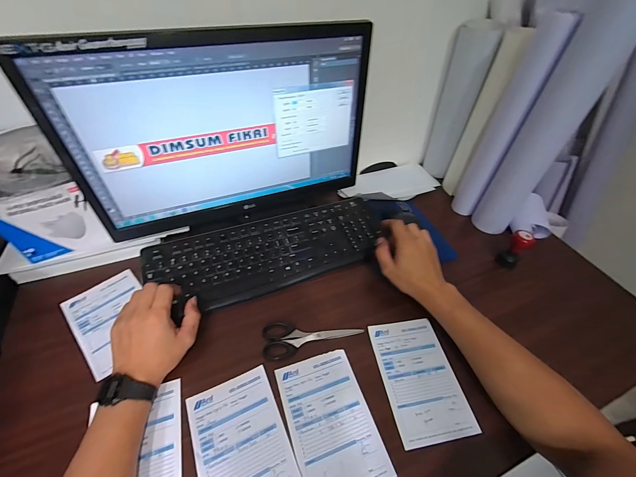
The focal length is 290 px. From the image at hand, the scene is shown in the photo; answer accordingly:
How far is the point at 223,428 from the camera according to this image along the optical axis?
0.368 meters

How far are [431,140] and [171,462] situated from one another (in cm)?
78.7

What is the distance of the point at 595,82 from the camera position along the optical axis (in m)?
0.403

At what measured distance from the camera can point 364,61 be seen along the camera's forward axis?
44.4 cm

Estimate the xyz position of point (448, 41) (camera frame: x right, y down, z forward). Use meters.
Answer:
(0.259, -0.390, 0.582)

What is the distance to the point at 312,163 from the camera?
1.728 feet

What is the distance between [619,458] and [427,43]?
0.691 meters

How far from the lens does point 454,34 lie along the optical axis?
57.0 centimetres

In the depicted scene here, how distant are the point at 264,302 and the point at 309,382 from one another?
0.145m

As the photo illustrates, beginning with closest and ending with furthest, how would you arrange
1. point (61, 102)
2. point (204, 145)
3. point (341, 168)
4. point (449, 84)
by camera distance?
point (61, 102), point (204, 145), point (341, 168), point (449, 84)

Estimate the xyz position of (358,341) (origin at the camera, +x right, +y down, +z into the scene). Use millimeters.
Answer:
(62, 159, 450)

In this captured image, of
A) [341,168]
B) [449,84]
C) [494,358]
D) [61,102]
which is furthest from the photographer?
[449,84]

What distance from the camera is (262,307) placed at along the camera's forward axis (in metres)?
0.480

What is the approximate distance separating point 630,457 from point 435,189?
546 mm

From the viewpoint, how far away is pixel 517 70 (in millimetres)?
479

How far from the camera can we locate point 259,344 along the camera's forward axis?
1.441ft

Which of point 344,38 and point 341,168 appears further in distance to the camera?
point 341,168

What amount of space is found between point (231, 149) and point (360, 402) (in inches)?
16.22

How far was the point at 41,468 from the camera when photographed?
33.0cm

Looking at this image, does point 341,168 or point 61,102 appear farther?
point 341,168

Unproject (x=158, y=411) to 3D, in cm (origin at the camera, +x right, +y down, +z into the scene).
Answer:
(-20.5, 22.2, 37.7)

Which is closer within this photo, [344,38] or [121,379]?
[121,379]

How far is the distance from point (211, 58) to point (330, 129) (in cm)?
20.5
